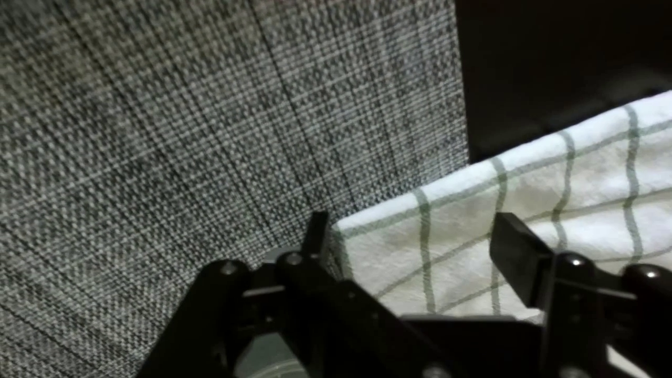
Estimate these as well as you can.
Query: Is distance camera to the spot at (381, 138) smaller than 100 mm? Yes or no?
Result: No
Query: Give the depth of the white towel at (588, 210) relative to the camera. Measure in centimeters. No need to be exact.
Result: 21
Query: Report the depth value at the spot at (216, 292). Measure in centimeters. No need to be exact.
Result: 10
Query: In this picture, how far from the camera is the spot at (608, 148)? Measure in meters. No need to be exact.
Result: 0.19
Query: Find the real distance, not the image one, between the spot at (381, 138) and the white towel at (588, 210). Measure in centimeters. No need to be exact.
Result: 13
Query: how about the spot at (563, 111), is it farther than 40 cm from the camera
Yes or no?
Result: No
